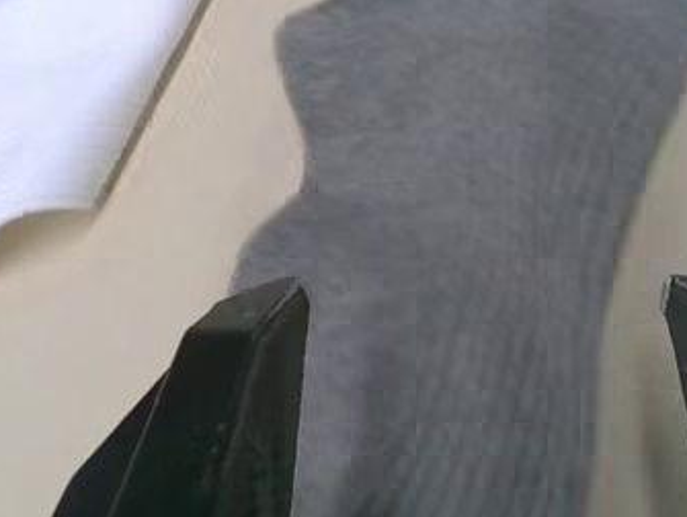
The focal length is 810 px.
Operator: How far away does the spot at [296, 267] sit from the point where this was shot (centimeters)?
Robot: approximately 14 cm
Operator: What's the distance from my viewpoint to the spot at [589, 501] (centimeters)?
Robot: approximately 12 cm
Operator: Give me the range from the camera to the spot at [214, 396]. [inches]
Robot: approximately 3 in
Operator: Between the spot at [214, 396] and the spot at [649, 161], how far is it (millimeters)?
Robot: approximately 106 mm
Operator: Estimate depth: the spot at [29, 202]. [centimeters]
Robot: approximately 20 cm
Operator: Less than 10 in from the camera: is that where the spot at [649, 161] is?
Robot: yes
